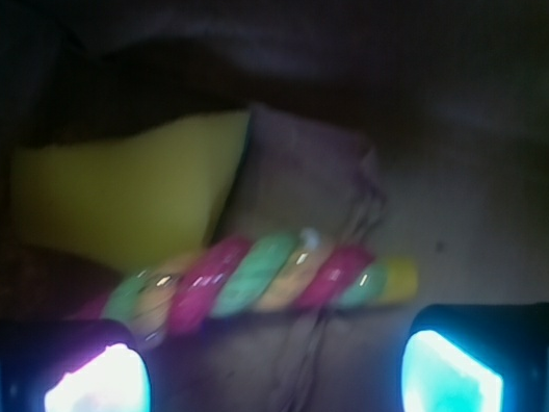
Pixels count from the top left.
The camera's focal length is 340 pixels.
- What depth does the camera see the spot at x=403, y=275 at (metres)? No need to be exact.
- It's about 0.10 m away.
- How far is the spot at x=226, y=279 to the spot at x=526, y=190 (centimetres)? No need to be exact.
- That's roughly 10 cm.
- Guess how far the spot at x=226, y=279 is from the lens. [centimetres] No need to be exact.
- The camera is 8 cm from the spot at x=226, y=279.
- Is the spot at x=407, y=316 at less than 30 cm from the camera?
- Yes.
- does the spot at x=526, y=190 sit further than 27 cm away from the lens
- No.
